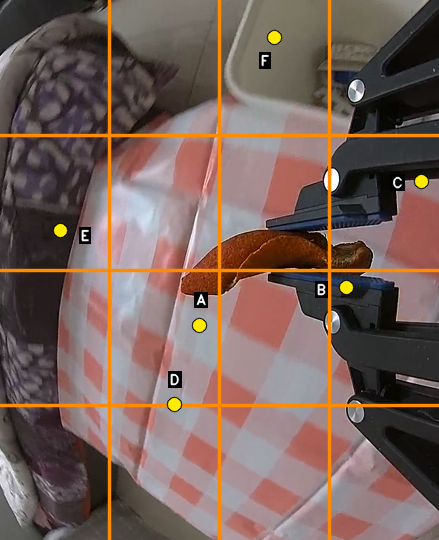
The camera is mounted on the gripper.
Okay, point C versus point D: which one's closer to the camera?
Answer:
Point C.
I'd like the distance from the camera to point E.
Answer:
423 millimeters.
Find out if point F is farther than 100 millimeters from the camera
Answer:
Yes.
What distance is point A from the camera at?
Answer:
306 millimeters.
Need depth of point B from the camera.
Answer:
75 millimeters.
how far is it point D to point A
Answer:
126 millimeters.
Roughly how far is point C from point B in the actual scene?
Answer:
175 millimeters.
